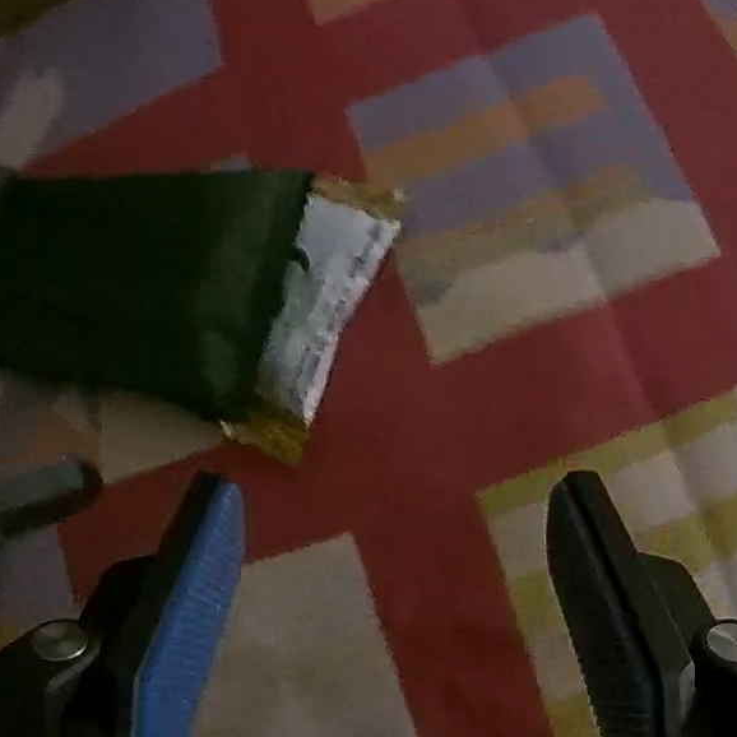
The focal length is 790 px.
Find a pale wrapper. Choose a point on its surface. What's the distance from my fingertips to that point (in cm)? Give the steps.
Where the fingertips would meet: at (402, 497), depth ≈ 12.9 cm
Pale wrapper: at (334, 309), depth ≈ 15.0 cm
Ahead = object depth − fingertip depth = 15.0 − 12.9 = 2.1 cm
Right of the fingertips ≈ -1.3 cm
Down from the fingertips ≈ -3.1 cm
Straight-line distance = √(ahead² + right² + down²) = √(2.1² + (-1.3)² + (-3.1)²) = 4.0 cm
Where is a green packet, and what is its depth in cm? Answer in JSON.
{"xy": [117, 283], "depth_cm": 15.6}
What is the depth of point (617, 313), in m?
0.146
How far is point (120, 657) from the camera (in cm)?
7.5
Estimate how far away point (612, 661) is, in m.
0.076
